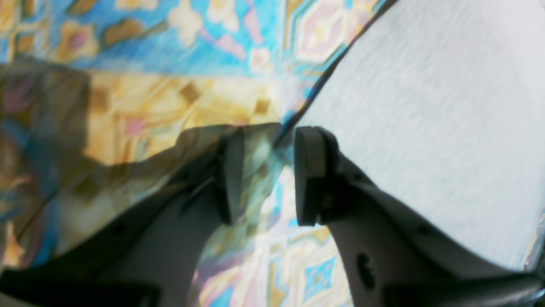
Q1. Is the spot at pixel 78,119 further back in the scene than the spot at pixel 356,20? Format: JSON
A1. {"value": false}

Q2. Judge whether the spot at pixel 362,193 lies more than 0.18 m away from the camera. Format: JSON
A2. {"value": false}

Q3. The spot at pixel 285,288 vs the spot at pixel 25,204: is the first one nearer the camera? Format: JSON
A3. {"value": false}

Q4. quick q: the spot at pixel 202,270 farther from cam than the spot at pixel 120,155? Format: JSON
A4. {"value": true}

